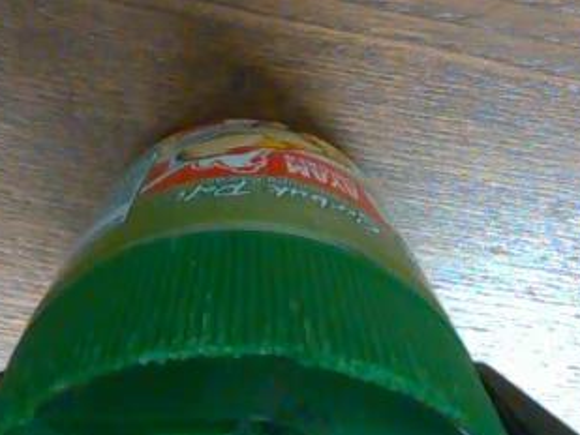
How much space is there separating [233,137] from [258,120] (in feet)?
0.07

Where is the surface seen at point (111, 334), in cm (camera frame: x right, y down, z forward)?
(-1.9, 1.2, 6.4)

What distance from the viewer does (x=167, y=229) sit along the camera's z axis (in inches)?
3.18

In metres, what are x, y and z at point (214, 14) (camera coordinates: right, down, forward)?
(-0.016, -0.043, 0.125)

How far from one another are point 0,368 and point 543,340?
0.14 meters

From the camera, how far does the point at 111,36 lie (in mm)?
125

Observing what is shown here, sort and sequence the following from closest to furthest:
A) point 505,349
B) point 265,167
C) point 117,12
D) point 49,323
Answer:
point 49,323 → point 265,167 → point 117,12 → point 505,349

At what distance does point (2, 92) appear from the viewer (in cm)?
12.9

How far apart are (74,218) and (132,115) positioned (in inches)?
1.15

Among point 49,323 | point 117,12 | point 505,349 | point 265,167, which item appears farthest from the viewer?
point 505,349

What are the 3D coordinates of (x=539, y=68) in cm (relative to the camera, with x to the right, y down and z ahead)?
(5.3, -3.2, 13.2)

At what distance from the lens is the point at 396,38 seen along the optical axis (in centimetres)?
12.8

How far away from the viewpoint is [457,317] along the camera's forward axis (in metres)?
0.15

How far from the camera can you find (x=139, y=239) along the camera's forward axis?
81mm

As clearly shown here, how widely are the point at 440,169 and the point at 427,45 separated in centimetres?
2.8

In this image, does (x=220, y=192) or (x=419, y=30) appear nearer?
(x=220, y=192)

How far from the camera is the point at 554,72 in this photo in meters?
0.13

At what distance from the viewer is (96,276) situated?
76 mm

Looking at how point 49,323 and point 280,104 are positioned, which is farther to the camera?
point 280,104

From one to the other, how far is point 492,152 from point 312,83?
0.04 metres

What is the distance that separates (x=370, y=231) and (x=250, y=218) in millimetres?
21

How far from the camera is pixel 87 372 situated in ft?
0.20
